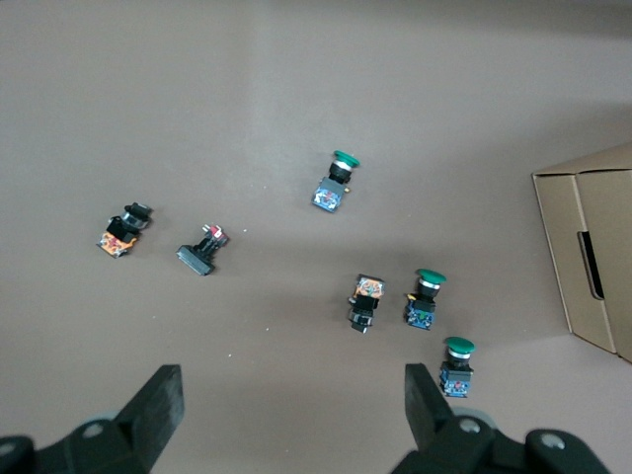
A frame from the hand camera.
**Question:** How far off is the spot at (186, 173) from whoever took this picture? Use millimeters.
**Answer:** 526 millimeters

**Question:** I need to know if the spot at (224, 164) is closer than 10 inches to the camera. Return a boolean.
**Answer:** false

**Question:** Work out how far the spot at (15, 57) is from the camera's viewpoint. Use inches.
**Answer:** 20.0 inches

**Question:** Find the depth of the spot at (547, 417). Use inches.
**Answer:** 22.4 inches

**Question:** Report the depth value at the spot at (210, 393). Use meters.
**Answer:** 0.559 meters

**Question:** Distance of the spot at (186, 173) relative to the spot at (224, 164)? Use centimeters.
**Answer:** 5.5 centimeters

